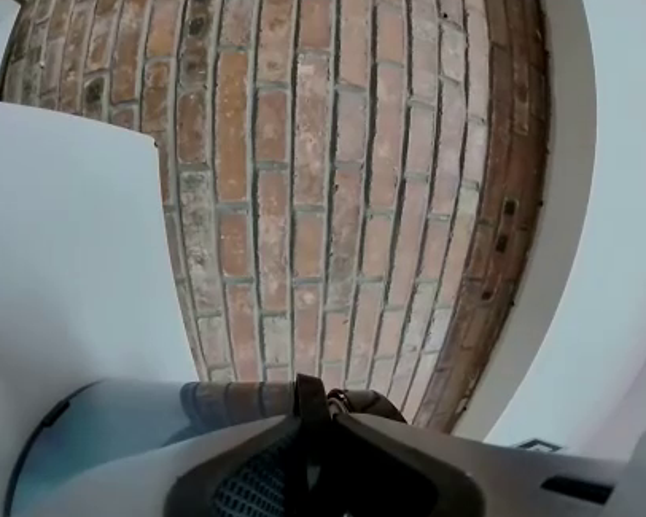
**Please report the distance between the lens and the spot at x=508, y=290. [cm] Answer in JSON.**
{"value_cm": 48.8}

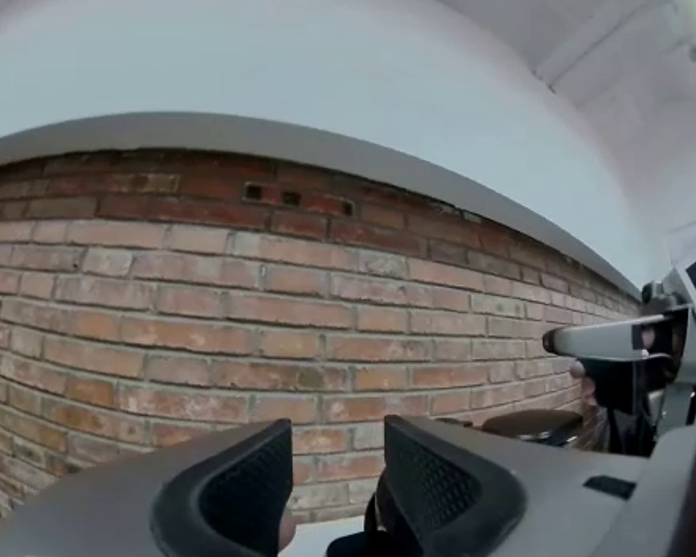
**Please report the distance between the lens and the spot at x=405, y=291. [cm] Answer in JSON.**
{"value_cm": 50.3}

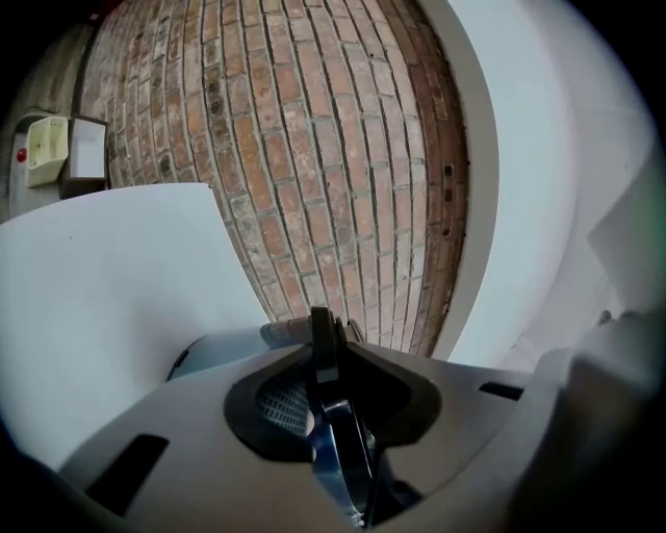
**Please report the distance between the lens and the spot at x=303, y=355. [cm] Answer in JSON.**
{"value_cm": 8.4}

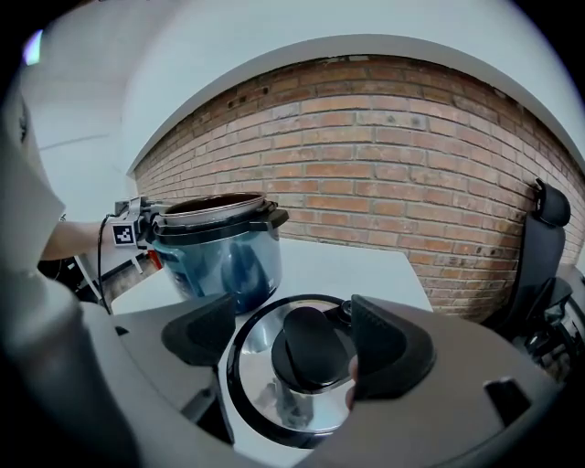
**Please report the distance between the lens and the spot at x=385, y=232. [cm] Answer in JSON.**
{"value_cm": 44.4}

